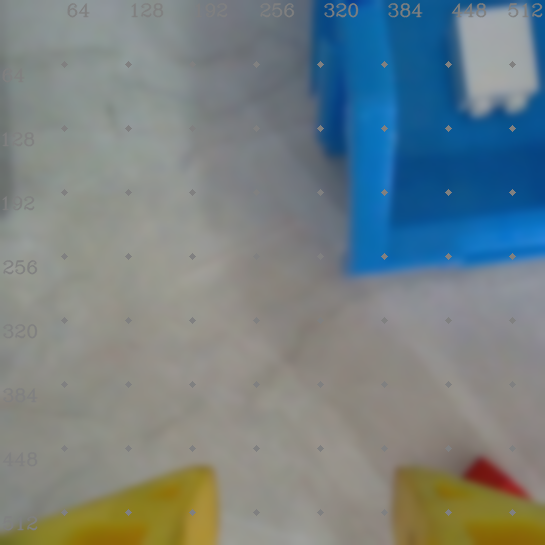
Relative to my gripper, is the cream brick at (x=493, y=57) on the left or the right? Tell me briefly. Hmm, right.
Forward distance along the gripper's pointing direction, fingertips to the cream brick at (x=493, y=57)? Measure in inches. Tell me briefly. Around 6.7 inches to go.
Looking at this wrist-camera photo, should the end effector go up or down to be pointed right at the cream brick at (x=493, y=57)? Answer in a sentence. It's up.
